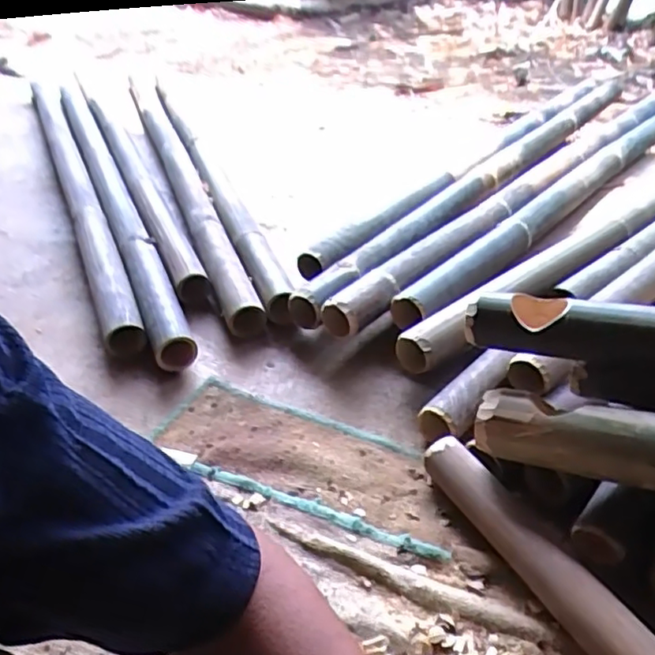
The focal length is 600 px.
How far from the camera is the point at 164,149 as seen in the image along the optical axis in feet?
4.80

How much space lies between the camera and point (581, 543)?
610 millimetres

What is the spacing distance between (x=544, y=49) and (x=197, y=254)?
1994 mm

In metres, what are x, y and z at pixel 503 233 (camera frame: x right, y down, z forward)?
(0.296, -0.159, 1.011)

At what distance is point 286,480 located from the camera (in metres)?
0.71

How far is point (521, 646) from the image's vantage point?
545 millimetres

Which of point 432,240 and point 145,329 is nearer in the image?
point 145,329

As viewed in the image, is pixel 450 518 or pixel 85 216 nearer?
pixel 450 518

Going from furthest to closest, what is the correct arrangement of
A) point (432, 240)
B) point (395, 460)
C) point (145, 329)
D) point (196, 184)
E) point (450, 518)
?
point (196, 184) > point (432, 240) > point (145, 329) > point (395, 460) > point (450, 518)

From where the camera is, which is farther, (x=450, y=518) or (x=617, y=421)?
(x=450, y=518)

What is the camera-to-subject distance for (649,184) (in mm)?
1295

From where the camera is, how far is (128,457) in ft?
0.79

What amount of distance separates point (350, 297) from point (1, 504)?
656 mm

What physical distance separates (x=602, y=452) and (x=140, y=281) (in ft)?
2.34

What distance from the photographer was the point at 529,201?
1.16 metres

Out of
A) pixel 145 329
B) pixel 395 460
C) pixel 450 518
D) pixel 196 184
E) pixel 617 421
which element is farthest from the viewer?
pixel 196 184

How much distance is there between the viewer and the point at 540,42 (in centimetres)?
236.6

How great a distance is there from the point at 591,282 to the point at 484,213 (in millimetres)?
247

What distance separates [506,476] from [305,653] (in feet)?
1.48

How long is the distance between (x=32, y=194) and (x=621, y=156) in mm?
1305

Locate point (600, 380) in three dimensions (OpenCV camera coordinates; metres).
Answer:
(0.299, 0.058, 0.656)

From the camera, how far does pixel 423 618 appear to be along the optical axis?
0.57m

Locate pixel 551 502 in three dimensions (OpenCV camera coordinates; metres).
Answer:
(0.242, 0.189, 0.648)
